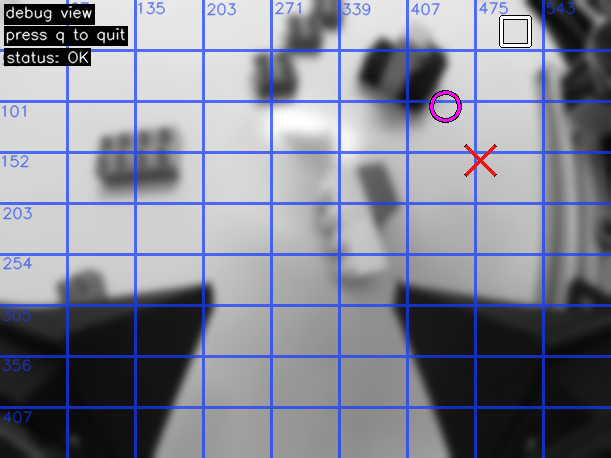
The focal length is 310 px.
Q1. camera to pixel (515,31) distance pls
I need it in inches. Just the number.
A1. 12.3

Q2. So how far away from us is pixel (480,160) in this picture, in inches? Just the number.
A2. 9.2

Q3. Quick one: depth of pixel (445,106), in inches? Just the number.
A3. 9.6

